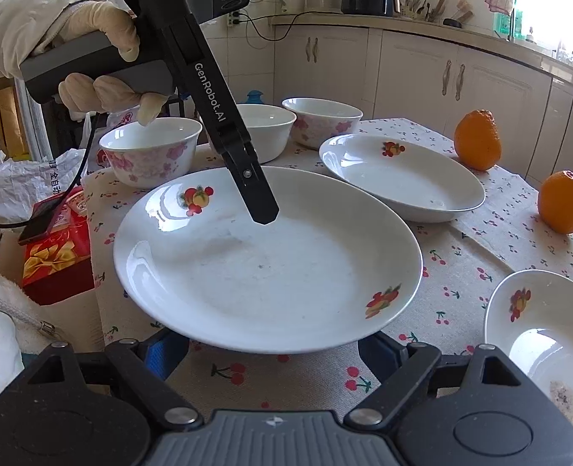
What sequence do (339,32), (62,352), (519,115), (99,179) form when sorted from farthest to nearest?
1. (339,32)
2. (519,115)
3. (99,179)
4. (62,352)

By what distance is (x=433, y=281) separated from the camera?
218 mm

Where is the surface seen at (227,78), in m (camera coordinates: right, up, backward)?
(-0.348, 0.953, -1.735)

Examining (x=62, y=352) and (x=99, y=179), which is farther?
(x=99, y=179)

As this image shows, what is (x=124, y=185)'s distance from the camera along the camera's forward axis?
0.312 meters

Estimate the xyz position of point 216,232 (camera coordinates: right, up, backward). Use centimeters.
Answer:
(-4.5, 0.1, -20.0)

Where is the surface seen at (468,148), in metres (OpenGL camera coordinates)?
(0.275, 0.131, -0.407)

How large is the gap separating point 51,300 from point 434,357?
1.685 feet

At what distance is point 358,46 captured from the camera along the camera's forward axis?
49.54 inches

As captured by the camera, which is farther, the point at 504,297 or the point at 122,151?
the point at 122,151

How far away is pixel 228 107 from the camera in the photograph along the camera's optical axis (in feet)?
0.493

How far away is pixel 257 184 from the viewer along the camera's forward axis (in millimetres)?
181

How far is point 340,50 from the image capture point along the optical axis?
135.8 cm

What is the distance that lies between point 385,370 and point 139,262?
12.2 centimetres

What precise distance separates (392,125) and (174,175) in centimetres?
42.8

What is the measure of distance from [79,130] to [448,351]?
1465 mm

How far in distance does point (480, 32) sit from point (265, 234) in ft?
5.501

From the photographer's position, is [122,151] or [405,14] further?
[405,14]

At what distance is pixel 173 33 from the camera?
140 mm

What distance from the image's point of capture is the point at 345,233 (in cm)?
20.2

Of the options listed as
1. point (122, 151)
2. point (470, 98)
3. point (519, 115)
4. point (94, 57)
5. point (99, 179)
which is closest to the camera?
point (94, 57)

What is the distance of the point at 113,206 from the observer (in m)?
0.272

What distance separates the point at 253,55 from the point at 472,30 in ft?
4.214
